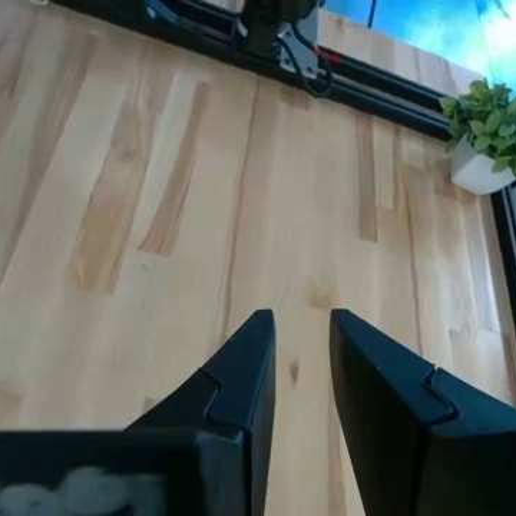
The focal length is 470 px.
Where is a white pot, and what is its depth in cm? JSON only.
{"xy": [482, 181], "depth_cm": 59.9}
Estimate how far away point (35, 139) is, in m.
0.44
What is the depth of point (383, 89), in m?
0.65
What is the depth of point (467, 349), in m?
0.51
